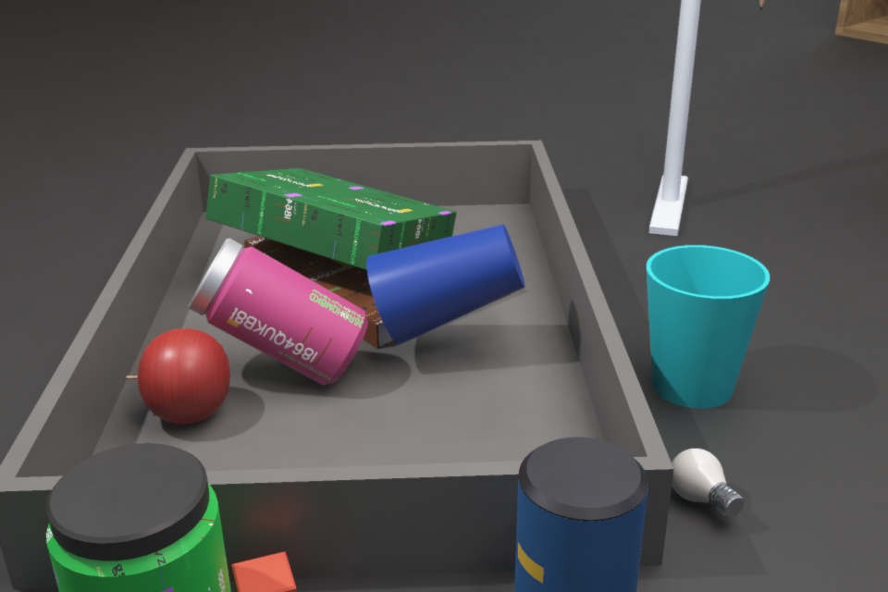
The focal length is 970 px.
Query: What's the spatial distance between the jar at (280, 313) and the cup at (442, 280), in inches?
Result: 5.0
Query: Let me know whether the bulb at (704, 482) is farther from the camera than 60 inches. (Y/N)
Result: N.
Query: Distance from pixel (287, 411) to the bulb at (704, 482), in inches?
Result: 12.5
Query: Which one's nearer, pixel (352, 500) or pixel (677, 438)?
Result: pixel (352, 500)
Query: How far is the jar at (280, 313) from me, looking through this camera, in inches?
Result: 29.1
